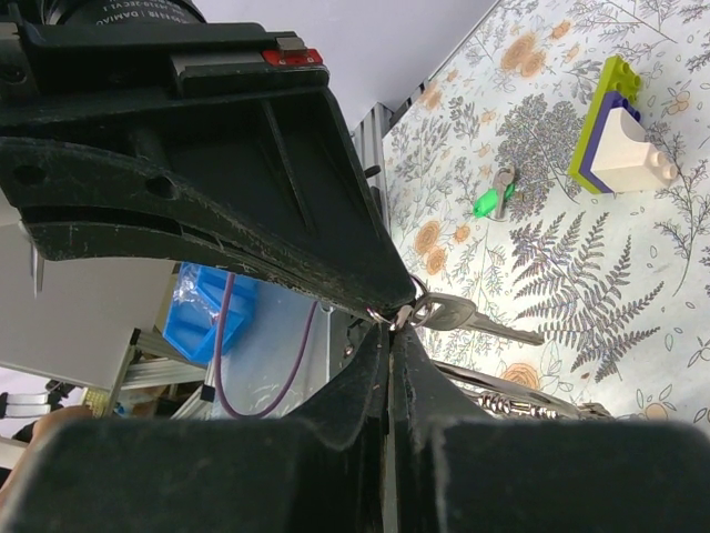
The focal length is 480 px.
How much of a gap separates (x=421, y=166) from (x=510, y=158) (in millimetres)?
155

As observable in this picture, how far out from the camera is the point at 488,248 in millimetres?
416

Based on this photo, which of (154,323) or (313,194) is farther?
(154,323)

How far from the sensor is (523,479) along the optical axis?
0.03 metres

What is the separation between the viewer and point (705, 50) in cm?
30.6

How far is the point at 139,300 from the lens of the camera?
8.414ft

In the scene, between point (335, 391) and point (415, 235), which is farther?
point (415, 235)

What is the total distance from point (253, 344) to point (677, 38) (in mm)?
703

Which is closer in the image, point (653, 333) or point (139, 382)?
point (653, 333)

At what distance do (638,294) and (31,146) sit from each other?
302 millimetres

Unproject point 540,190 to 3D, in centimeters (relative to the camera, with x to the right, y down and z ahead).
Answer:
(15.5, -6.3, 38.8)

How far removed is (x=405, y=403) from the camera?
8.3 cm

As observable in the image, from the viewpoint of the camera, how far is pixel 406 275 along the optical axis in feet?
0.51

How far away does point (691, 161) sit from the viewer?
0.28 meters

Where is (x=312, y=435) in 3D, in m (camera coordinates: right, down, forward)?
(-0.003, 0.012, 0.034)

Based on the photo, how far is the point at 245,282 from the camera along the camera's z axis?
902 mm

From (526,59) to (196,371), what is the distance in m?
2.49
